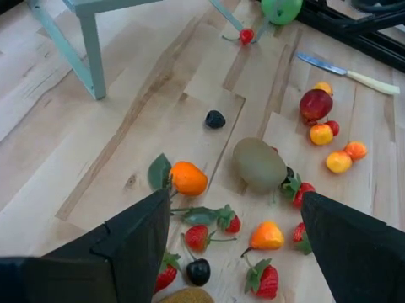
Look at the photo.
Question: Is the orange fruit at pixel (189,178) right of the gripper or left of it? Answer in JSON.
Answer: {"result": "left"}

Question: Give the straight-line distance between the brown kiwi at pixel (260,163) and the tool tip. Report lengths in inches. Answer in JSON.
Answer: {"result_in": 8}

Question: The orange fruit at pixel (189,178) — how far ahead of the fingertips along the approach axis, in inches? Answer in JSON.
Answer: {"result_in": 6}

